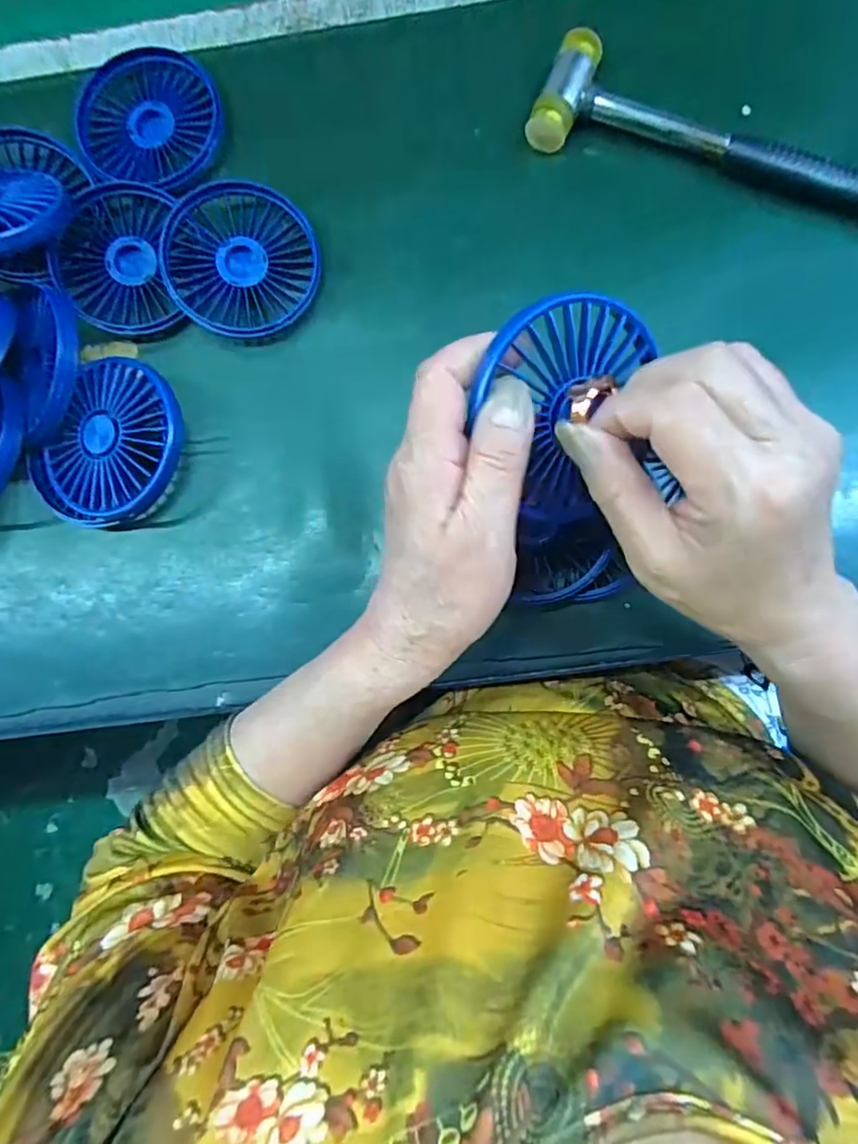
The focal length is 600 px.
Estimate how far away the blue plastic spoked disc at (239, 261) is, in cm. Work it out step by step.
Edges: (158, 260), (321, 260)
True size: about 9.7 cm
Size in pixels = 321 - 158 = 163 px
Depth = focal length * true size / size in pixels = 600 * 9.7 / 163 = 35.7 cm
